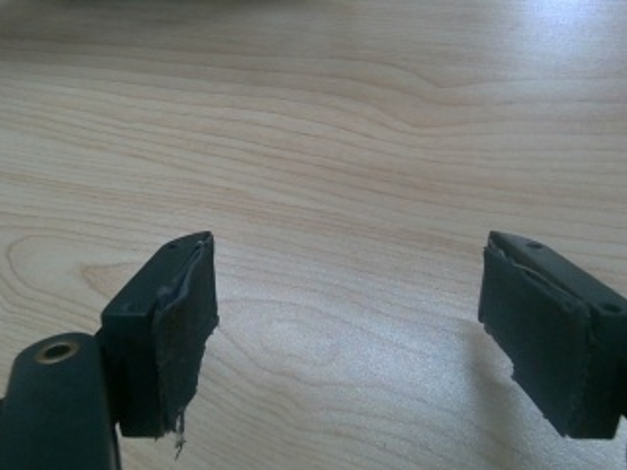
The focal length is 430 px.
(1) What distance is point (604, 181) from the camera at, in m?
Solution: 0.139 m
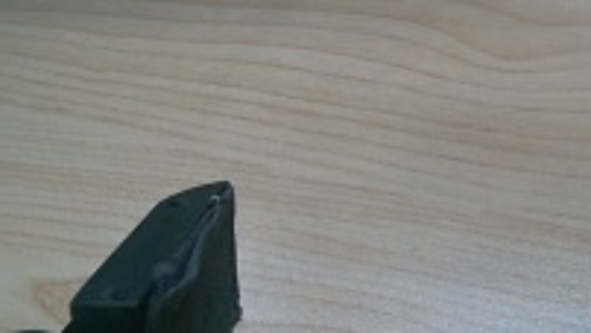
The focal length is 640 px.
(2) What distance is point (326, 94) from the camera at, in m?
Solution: 0.183 m
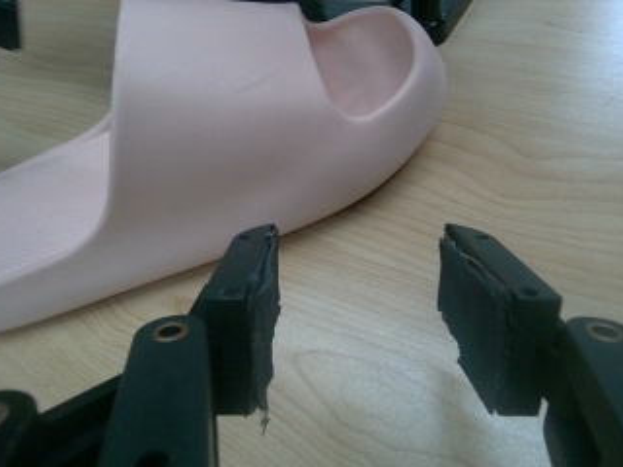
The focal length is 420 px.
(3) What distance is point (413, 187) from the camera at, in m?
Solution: 0.183 m
